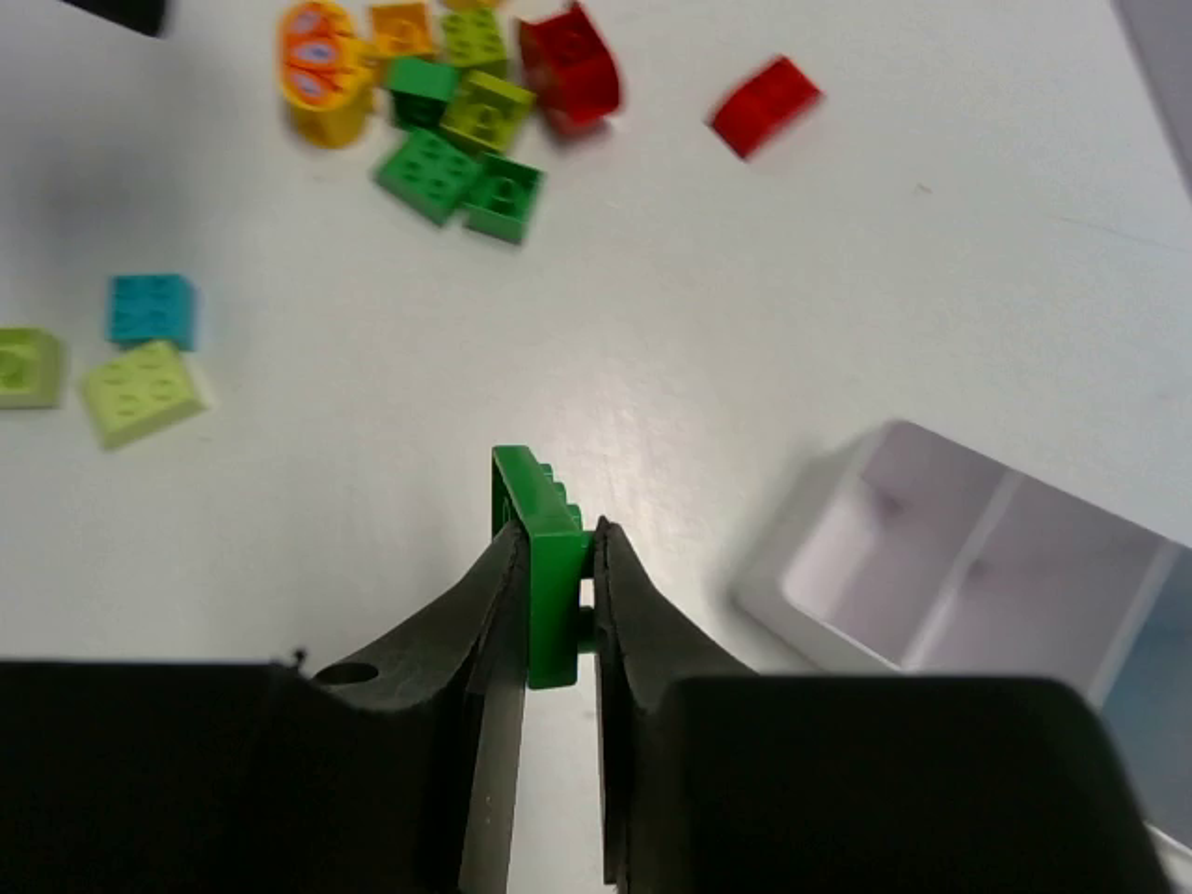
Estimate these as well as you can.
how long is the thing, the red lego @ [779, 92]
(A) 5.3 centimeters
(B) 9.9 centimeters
A
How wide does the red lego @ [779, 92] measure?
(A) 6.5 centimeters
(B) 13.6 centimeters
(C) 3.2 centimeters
C
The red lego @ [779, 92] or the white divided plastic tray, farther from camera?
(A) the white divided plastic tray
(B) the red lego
B
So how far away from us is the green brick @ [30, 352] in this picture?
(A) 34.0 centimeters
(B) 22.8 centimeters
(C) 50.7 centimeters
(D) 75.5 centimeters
A
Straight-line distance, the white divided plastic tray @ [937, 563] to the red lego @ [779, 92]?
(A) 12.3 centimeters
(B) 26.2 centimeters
B
